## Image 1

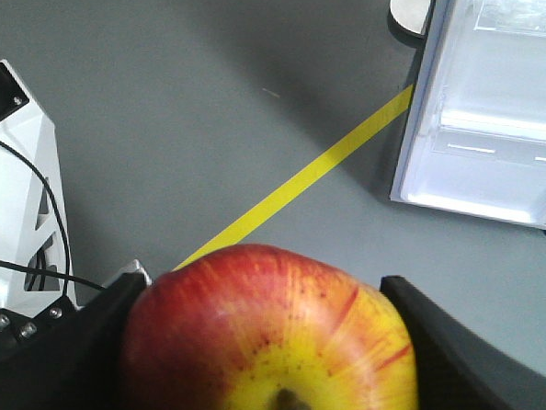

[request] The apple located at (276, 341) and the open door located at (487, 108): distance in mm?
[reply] 764 millimeters
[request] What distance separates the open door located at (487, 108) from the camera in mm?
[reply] 744 millimeters
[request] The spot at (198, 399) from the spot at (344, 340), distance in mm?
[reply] 31 millimeters
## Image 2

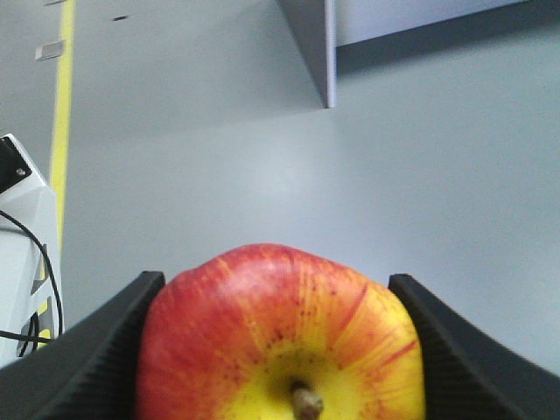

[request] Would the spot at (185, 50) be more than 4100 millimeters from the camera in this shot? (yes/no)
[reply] No
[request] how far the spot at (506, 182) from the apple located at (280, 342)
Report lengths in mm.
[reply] 1345 millimeters
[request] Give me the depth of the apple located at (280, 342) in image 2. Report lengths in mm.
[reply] 93 millimeters
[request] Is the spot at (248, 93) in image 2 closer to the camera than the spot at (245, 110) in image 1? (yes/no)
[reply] No
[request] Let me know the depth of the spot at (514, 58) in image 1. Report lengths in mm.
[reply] 644 millimeters
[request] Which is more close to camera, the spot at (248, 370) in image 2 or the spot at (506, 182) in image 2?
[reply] The spot at (248, 370) in image 2
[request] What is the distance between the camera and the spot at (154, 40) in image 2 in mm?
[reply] 1949 millimeters
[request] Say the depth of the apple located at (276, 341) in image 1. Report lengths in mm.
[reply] 89 millimeters
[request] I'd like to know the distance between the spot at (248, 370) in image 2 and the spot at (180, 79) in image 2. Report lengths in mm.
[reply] 1778 millimeters
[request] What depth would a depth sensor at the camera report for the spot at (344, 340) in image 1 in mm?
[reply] 92 millimeters
